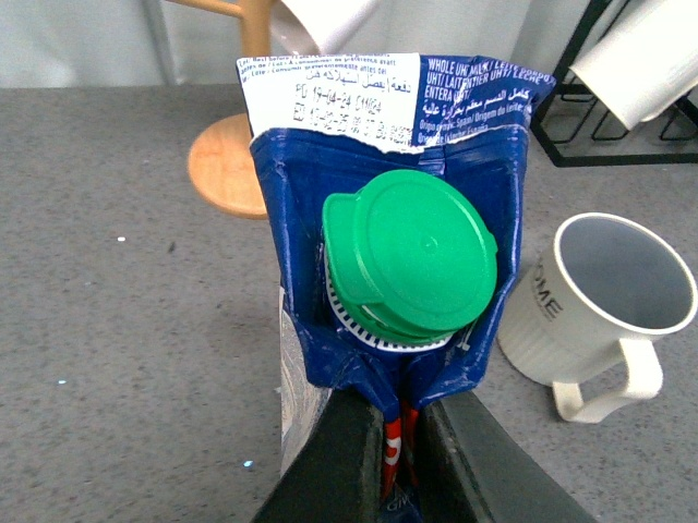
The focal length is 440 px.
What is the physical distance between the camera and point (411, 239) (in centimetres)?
7.6

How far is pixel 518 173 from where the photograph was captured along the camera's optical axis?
83mm

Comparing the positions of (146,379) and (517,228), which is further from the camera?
(146,379)

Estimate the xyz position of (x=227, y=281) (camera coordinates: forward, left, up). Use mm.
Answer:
(319, 89, -10)

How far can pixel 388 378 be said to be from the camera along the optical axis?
0.079 meters

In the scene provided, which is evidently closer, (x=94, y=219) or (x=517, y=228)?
(x=517, y=228)

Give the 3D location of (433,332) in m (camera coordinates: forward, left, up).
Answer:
(0.073, -0.014, -0.011)

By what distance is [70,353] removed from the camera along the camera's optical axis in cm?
27.3

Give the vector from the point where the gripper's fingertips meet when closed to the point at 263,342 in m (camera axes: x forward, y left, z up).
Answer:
(0.192, 0.068, -0.032)

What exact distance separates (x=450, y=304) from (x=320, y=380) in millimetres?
26

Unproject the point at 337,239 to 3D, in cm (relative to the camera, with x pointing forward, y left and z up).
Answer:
(7.3, 0.2, 0.5)

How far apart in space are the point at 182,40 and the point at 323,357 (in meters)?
0.437

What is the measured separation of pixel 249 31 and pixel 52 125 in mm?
234

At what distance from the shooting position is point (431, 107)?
0.309 ft

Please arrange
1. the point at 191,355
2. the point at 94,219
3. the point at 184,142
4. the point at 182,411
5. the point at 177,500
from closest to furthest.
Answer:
1. the point at 177,500
2. the point at 182,411
3. the point at 191,355
4. the point at 94,219
5. the point at 184,142

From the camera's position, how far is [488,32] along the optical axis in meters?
0.483

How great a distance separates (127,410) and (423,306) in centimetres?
24.8

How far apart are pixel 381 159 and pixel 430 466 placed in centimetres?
6.1

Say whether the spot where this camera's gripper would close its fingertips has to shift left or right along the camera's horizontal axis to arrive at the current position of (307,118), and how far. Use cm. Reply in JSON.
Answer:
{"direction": "left", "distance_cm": 1.9}

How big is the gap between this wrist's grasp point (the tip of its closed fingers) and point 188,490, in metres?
0.196

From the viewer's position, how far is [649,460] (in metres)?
0.276

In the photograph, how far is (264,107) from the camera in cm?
8.8

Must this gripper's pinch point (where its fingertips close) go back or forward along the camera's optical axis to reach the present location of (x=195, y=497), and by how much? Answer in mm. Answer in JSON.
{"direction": "forward", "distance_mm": 133}

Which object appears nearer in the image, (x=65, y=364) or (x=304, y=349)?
(x=304, y=349)

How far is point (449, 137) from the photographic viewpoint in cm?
9.4

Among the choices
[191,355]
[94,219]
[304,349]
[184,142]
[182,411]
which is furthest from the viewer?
[184,142]

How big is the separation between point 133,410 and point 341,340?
0.231m
